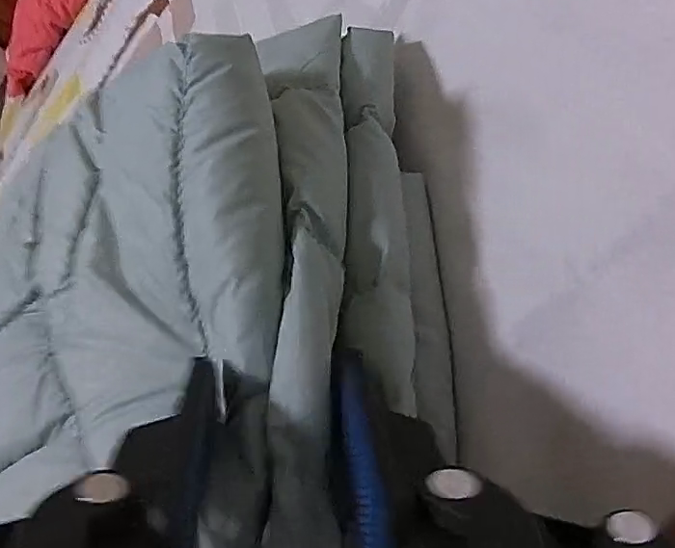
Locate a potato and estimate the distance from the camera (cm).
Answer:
no potato in view
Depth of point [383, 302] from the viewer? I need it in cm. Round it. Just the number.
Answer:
14
